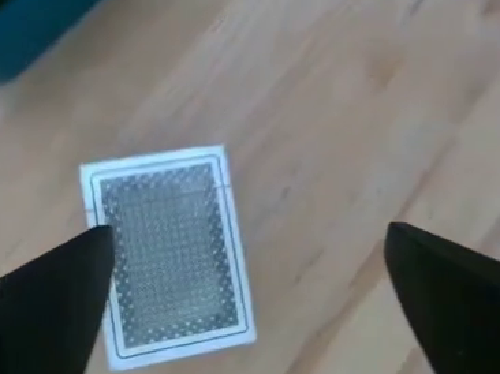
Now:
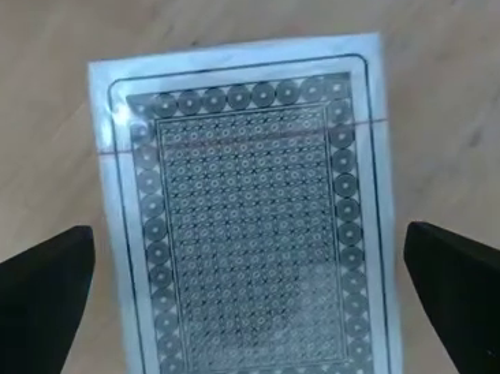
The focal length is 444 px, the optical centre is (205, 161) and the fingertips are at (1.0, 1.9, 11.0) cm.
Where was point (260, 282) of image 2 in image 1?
[175, 273]
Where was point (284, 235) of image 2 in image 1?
[186, 247]
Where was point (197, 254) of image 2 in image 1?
[139, 261]
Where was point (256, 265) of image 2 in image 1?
[171, 265]
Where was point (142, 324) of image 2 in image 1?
[112, 303]
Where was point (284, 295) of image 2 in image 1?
[187, 279]
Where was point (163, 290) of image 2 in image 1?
[123, 282]
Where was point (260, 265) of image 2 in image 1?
[174, 265]
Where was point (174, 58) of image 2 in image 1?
[123, 161]
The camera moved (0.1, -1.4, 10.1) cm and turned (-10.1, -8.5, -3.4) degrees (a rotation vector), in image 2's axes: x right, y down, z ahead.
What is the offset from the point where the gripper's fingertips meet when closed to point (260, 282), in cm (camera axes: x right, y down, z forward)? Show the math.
Same point in image 1: (175, 273)
Lens distortion: small
With the camera's turn undone = (175, 273) rotated by (10.1, 8.5, 3.4) degrees = (237, 192)
Disparity in y = 192 - 282 = -90 px
Pixels from centre = 192 - 161 = 31 px
Depth = (focal length * move down - pixels from centre * move ahead) / disparity = (444 * (-1.4) - 31 * 10.1) / (-90) = (-621.6 - 313.1) / (-90) = -934.7 / (-90) = 10.4 cm
Right of the camera = (x - centre x) * depth / focal length = (260 - 205) * 10.4 / 444 = 1.3 cm
Down from the camera = (y - centre y) * depth / focal length = (282 - 161) * 10.4 / 444 = 2.8 cm
Offset = (right, down, depth) - fingertips = (1.3, 2.8, 10.4) - (1.0, 1.9, 11.0) = (0.3, 0.9, -0.6) cm
Would closing now pinch that exact spot? yes
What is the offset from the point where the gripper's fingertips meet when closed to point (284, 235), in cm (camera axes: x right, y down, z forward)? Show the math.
Same point in image 1: (186, 247)
Lens distortion: small
With the camera's turn undone = (186, 247) rotated by (10.1, 8.5, 3.4) degrees = (249, 168)
Disparity in y = 168 - 235 = -67 px
Pixels from centre = 168 - 161 = 7 px
Depth = (focal length * move down - pixels from centre * move ahead) / disparity = (444 * (-1.4) - 7 * 10.1) / (-67) = (-621.6 - 70.7) / (-67) = -692.3 / (-67) = 10.3 cm
Right of the camera = (x - centre x) * depth / focal length = (284 - 205) * 10.3 / 444 = 1.8 cm
Down from the camera = (y - centre y) * depth / focal length = (235 - 161) * 10.3 / 444 = 1.7 cm
Offset = (right, down, depth) - fingertips = (1.8, 1.7, 10.3) - (1.0, 1.9, 11.0) = (0.8, -0.2, -0.7) cm
Would closing now pinch that exact spot? yes
